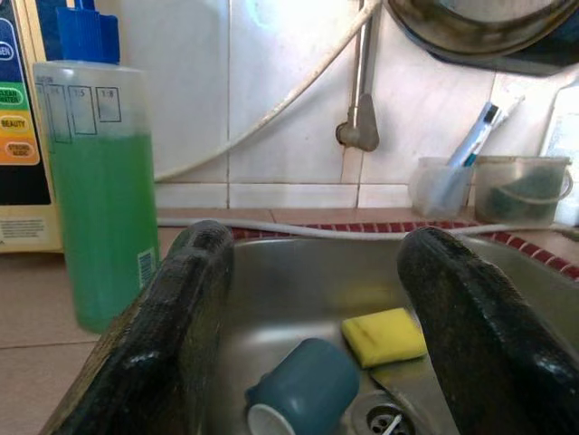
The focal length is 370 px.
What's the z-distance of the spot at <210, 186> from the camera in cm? 48.3 cm
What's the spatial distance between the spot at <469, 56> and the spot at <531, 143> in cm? 20.3 cm
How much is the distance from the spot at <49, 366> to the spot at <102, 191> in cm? 10.8 cm
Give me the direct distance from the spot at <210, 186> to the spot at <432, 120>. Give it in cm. 32.8 cm
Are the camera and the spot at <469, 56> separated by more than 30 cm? Yes
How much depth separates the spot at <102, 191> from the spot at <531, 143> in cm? 36.1 cm
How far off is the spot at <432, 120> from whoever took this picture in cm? 52.3 cm
